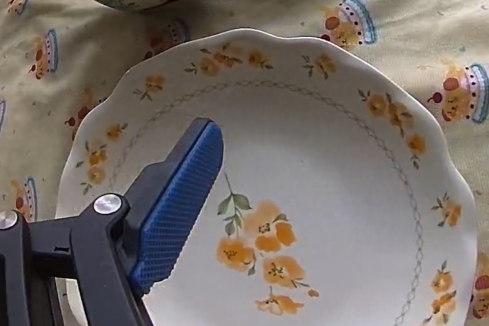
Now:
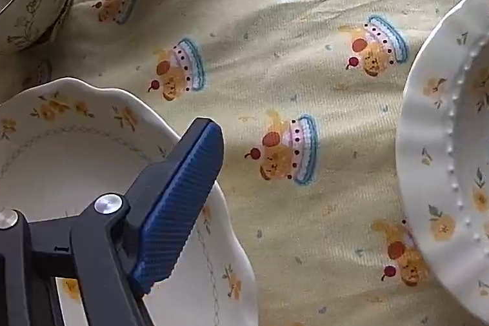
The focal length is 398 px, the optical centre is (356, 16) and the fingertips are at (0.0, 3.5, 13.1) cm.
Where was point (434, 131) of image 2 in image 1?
out of view
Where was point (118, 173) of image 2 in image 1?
[297, 125]
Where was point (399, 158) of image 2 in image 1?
out of view
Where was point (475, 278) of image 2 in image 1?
out of view
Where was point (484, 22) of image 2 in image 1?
out of view
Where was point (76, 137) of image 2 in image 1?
[244, 91]
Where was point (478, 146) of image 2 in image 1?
out of view
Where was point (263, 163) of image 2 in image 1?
[444, 105]
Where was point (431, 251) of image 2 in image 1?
out of view
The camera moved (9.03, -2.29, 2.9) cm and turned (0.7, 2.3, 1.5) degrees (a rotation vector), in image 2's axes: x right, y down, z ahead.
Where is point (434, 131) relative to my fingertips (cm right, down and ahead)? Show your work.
Same point in image 1: out of view, so can't triangulate
Depth by eye ≈ 17.0 cm
Right of the camera ≈ 3.5 cm
Down from the camera ≈ 5.1 cm
Offset = (right, down, depth) − fingertips = (3.5, 5.1, 17.0) − (0.0, 3.5, 13.1) = (3.5, 1.6, 3.9) cm
Is that point where the fingertips would close? no
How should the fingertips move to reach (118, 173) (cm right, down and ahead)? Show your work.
Same point in image 1: (297, 125)
Lens distortion: too large to triangulate
Depth by eye ≈ 17.4 cm
Right of the camera ≈ -12.8 cm
Down from the camera ≈ 8.4 cm
Offset = (right, down, depth) − fingertips = (-12.8, 8.4, 17.4) − (0.0, 3.5, 13.1) = (-12.8, 4.9, 4.3) cm
Is that point where the fingertips would close? no
